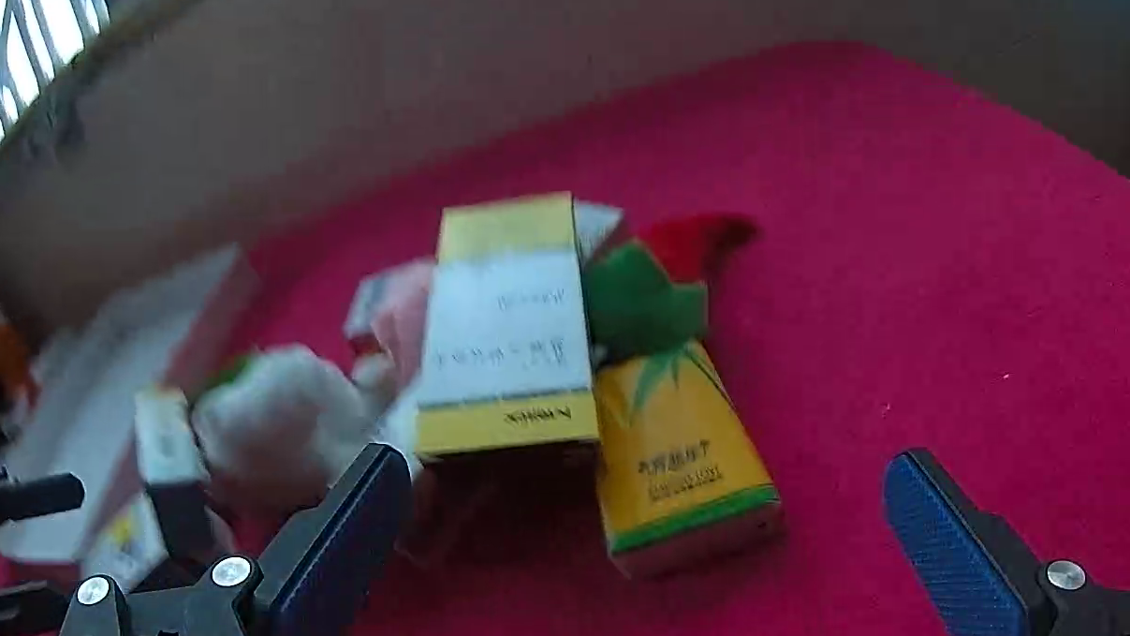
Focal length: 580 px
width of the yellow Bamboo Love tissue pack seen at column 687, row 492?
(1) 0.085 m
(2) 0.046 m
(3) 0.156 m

2

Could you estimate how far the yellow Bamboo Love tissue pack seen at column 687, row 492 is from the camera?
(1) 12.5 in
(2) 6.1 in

2

